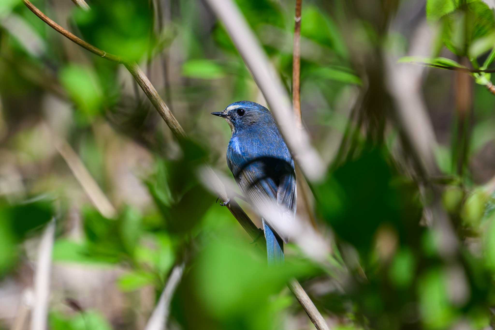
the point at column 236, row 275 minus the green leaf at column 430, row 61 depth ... -127 mm.
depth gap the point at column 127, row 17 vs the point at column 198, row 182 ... 117 mm.
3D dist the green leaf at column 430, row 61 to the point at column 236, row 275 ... 231 mm.
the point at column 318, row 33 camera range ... 592 mm.
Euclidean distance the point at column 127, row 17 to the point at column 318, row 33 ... 187 mm.
